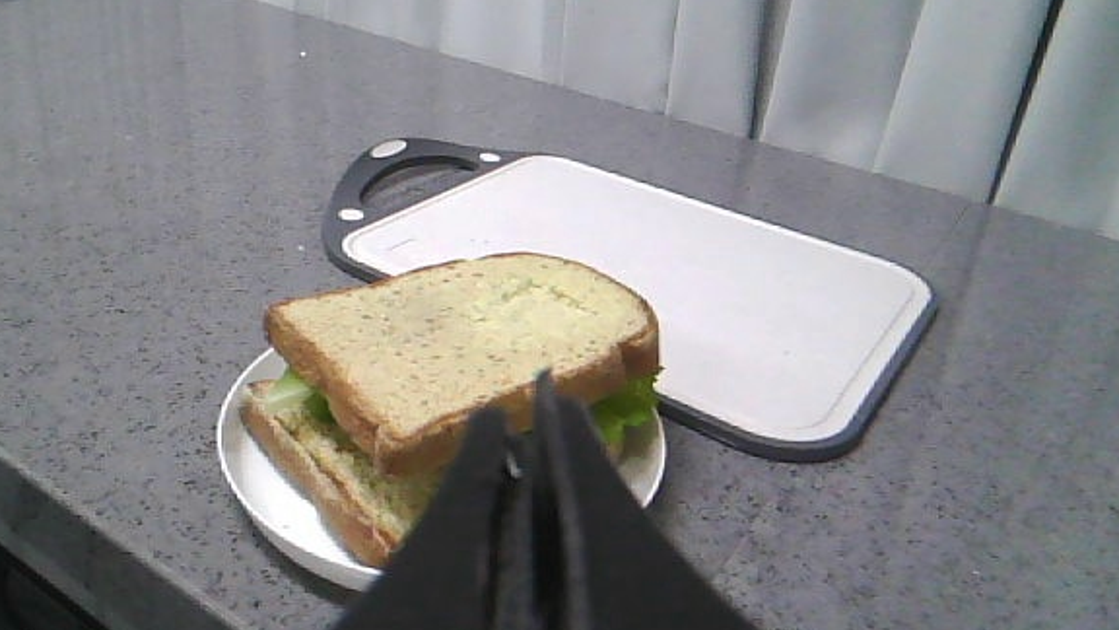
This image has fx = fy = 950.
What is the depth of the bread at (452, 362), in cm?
38.5
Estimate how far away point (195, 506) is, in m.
0.370
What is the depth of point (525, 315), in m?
0.394
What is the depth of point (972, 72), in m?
0.727
